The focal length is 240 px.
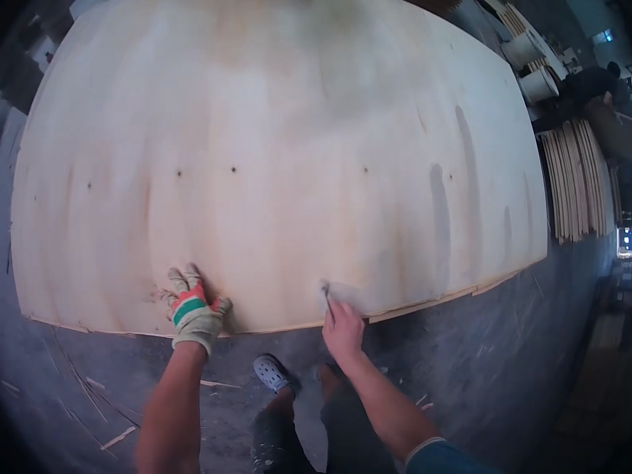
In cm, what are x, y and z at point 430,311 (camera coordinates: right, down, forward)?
(69.9, 46.8, 133.8)

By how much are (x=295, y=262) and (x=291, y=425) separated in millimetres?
590

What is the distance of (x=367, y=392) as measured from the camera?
389 millimetres

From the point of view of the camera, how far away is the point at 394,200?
2.027 feet

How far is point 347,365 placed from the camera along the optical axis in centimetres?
43.5

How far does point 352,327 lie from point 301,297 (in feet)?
0.495

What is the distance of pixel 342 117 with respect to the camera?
58.5cm

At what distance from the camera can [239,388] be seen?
1000mm

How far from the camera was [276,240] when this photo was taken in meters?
0.544

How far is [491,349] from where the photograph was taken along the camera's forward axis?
1637mm

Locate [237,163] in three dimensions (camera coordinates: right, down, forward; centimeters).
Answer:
(-18.0, -16.6, 51.5)

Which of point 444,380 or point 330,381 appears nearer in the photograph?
point 330,381

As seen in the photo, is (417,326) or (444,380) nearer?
(417,326)

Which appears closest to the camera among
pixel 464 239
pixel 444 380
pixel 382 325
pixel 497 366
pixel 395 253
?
pixel 395 253

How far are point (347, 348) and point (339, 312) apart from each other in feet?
0.257

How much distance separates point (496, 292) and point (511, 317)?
0.508m

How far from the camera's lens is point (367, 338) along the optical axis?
3.921 ft

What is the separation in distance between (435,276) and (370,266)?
0.763 ft

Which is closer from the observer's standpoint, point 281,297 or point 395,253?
point 281,297

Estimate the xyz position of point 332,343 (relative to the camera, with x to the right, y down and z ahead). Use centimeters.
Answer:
(3.1, 21.9, 46.5)

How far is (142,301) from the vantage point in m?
0.453

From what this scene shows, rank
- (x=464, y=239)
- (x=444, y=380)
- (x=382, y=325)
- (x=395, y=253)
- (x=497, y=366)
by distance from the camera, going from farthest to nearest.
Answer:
(x=497, y=366)
(x=444, y=380)
(x=382, y=325)
(x=464, y=239)
(x=395, y=253)

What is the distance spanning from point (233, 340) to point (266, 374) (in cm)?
22.3
